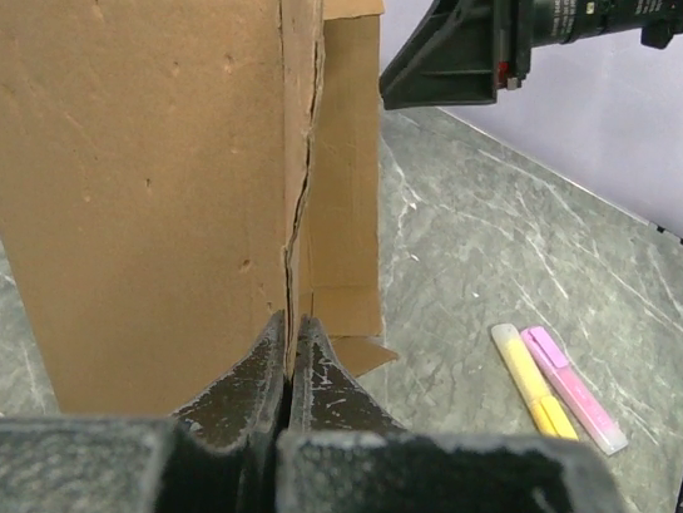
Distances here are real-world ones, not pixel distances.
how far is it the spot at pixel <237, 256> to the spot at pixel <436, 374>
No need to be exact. 31 cm or so.
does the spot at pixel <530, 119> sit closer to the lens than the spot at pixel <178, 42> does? Nope.
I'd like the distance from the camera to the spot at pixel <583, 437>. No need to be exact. Close to 44 cm.
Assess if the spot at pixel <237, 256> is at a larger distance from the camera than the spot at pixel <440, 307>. Nope.
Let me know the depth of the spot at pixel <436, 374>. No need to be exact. Maybe 45 cm.
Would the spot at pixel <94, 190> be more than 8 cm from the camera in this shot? Yep.
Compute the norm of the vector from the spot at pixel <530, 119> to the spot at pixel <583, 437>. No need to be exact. It's about 44 cm.
